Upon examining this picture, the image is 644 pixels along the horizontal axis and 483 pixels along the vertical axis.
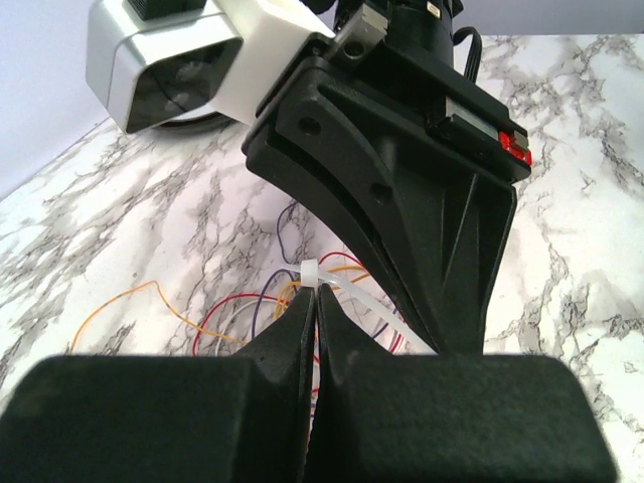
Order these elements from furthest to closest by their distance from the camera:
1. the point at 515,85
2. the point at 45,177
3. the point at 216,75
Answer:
the point at 45,177, the point at 515,85, the point at 216,75

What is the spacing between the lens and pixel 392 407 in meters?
0.031

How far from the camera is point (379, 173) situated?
0.424 ft

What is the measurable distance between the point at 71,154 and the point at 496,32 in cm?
66.6

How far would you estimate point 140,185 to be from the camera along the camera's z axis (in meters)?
0.463

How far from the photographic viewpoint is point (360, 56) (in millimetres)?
122

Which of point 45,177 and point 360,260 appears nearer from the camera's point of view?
point 360,260

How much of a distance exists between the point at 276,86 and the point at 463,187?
0.081m

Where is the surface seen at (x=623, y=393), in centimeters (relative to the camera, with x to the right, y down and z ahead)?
(17.7, 8.8, 22.8)

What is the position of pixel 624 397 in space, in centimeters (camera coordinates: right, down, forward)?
(17.6, 9.0, 22.7)

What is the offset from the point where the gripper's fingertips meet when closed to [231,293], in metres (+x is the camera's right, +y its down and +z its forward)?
(-0.069, 0.024, 0.181)

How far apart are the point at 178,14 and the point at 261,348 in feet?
0.334

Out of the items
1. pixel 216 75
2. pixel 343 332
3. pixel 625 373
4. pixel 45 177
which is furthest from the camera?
pixel 45 177

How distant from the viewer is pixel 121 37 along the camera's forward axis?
0.108 m

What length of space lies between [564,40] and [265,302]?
0.514m

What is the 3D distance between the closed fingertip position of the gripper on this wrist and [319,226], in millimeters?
217

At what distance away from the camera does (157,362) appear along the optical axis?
1.34 inches

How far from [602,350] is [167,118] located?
28.0cm

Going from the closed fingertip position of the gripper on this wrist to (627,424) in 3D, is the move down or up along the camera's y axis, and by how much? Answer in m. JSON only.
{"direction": "down", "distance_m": 0.083}

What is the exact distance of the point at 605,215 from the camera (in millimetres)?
314

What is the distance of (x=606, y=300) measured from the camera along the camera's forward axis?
268mm

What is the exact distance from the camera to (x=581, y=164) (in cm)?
35.7

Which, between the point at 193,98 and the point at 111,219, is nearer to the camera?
the point at 193,98

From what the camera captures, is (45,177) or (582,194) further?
(45,177)

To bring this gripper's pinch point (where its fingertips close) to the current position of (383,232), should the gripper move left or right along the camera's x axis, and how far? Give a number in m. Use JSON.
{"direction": "right", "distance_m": 0.029}

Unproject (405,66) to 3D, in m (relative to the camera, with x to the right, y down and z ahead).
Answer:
(0.028, -0.058, 0.130)

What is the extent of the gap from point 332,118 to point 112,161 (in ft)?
1.593
